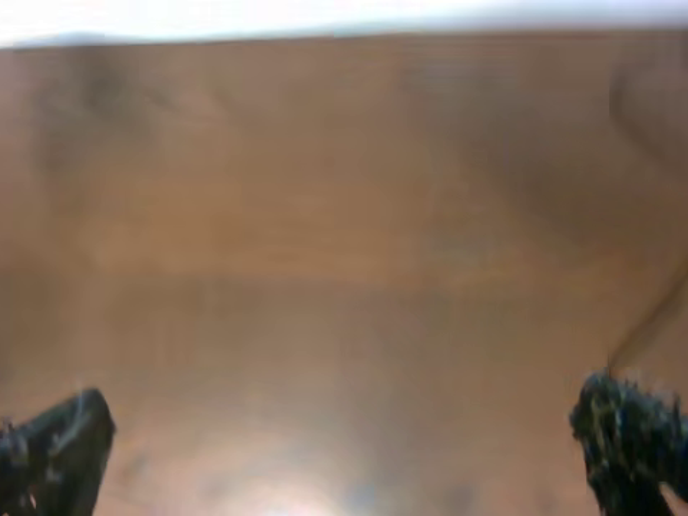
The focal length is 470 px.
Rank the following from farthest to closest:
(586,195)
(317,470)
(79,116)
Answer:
(79,116) → (586,195) → (317,470)

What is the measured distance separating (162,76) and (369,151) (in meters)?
0.320

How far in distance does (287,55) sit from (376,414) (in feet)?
1.515

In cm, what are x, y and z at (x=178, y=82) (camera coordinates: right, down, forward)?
(-22.7, -24.1, 62.7)

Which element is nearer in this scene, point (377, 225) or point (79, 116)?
point (377, 225)

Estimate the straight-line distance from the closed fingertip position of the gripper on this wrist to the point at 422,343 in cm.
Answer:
39.2

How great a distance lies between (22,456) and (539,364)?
1.496 ft

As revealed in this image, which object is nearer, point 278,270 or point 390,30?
point 278,270

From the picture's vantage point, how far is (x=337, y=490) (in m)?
0.446

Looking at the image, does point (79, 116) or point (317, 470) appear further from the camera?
point (79, 116)

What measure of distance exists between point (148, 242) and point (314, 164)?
0.224 m

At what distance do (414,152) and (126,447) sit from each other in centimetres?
45.5

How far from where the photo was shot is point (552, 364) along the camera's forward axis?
1.477 feet

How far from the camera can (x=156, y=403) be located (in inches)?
19.62

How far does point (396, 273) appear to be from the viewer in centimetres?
50.0

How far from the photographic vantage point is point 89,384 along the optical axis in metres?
0.516

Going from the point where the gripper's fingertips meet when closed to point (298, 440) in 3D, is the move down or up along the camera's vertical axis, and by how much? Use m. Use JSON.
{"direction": "down", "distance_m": 0.149}

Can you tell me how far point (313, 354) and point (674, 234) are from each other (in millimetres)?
382

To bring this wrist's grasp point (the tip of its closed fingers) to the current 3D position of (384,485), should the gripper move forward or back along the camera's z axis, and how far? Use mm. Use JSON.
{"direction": "forward", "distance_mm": 346}

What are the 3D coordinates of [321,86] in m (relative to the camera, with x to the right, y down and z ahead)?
(-0.028, -0.217, 0.587)

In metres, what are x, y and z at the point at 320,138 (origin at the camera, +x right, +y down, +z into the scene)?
(-0.029, -0.146, 0.565)

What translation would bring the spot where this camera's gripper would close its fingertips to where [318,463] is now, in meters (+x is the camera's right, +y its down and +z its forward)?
(-0.022, 0.167, 0.361)

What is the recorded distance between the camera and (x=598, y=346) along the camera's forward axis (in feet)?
1.472

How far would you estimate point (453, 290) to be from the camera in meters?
0.486

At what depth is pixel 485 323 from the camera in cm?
47.1

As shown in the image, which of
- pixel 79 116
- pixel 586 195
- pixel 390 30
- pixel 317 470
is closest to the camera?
pixel 317 470

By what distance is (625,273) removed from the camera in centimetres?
46.5
